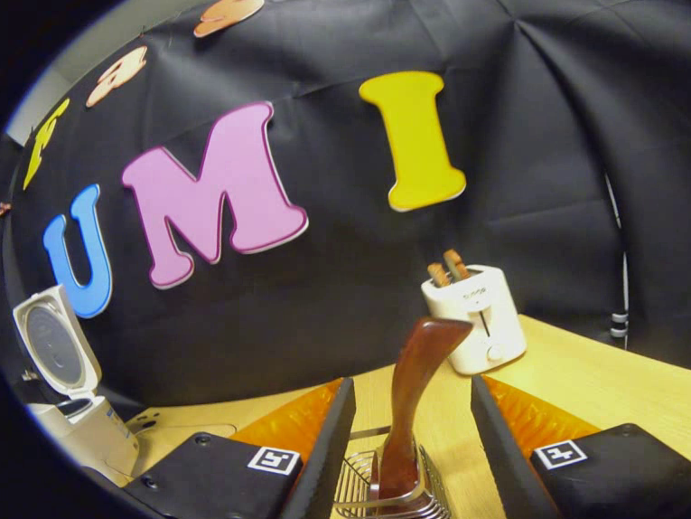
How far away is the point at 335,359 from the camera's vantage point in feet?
1.821

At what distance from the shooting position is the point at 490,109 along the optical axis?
0.452 m

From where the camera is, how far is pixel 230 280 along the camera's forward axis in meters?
0.511

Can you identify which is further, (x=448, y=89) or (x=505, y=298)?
(x=448, y=89)

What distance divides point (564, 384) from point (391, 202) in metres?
0.425

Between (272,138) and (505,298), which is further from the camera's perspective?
(272,138)

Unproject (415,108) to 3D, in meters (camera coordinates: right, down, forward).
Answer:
(0.118, -0.322, 0.459)

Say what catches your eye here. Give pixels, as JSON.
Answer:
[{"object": "chopstick holder", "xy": [398, 503]}, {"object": "wooden spoon", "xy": [411, 394]}]

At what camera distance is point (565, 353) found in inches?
12.23

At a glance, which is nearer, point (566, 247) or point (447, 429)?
point (447, 429)

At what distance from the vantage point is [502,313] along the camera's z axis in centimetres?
35.9

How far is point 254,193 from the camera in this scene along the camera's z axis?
48.2 centimetres

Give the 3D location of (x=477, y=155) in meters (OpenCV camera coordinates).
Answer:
(0.244, -0.228, 0.476)

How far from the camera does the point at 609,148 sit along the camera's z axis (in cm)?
35.3

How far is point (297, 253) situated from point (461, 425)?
39.7cm

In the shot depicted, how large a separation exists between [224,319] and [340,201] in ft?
1.116

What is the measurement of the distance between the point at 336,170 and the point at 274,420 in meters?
0.457

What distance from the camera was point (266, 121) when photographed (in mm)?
469
